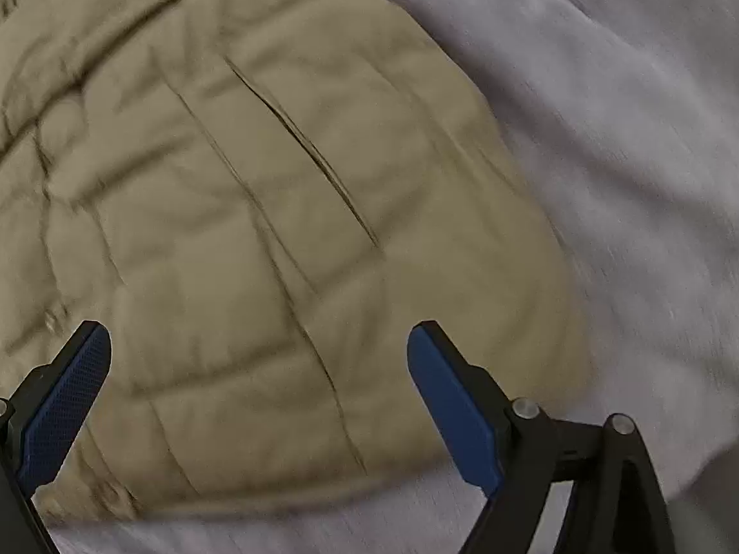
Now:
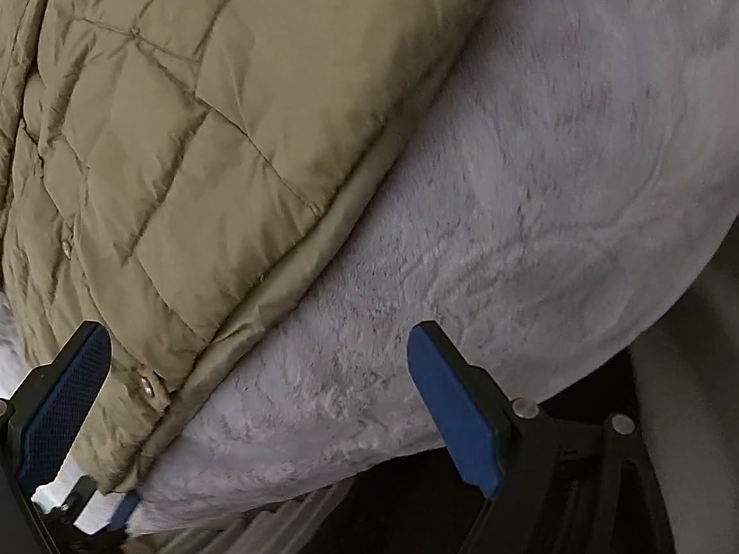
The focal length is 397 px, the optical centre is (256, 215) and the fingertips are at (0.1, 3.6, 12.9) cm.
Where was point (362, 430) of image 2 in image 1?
out of view
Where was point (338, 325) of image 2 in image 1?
[331, 532]
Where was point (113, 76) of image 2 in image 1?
[202, 218]
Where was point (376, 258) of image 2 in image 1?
[384, 508]
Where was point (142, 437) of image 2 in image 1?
[77, 517]
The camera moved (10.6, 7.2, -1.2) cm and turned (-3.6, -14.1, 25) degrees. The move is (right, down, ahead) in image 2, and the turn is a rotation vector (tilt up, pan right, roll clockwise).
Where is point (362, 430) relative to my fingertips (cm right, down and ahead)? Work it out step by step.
Match in image 1: out of view, so can't triangulate
Depth by eye ≈ 16.7 cm
Right of the camera ≈ 5.1 cm
Down from the camera ≈ 10.4 cm
From the fingertips = (right, down, depth) − fingertips = (5.1, 10.4, 16.7) − (0.1, 3.6, 12.9) = (5.0, 6.8, 3.8) cm
Between the fingers? no
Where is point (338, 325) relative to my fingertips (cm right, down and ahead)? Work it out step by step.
Match in image 1: (331, 532)
Lens distortion: too large to triangulate
Depth by eye ≈ 16.0 cm
Right of the camera ≈ 3.4 cm
Down from the camera ≈ 4.6 cm
From the fingertips = (right, down, depth) − fingertips = (3.4, 4.6, 16.0) − (0.1, 3.6, 12.9) = (3.3, 1.0, 3.1) cm
Between the fingers? no
